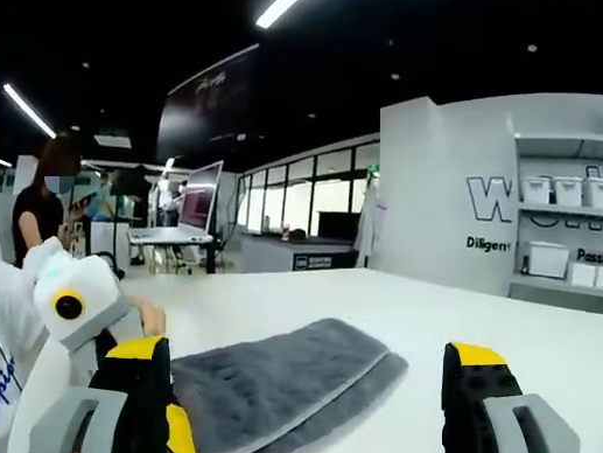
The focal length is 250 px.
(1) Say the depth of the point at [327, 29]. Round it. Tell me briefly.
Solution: Somewhere near 6 ft.
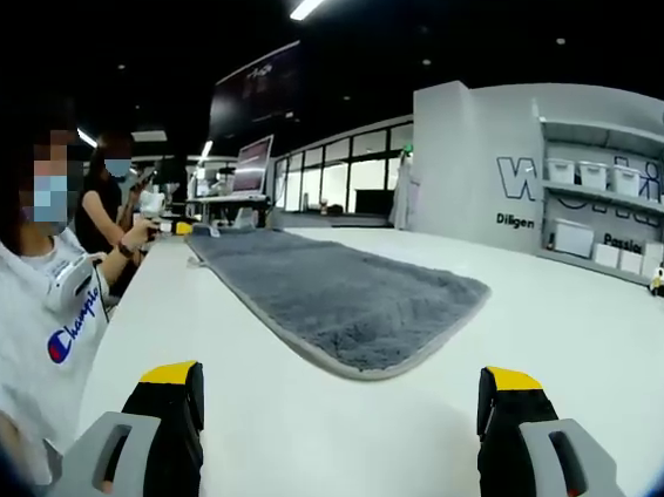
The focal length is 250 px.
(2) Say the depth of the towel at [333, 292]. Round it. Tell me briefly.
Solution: Somewhere near 1 ft.
